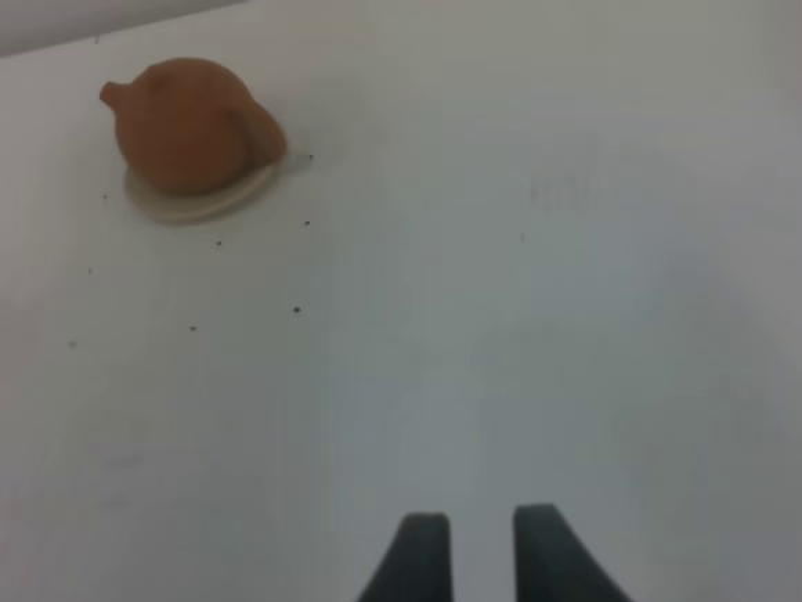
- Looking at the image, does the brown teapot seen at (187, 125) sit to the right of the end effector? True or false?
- false
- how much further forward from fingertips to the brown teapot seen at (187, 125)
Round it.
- 42 centimeters more.
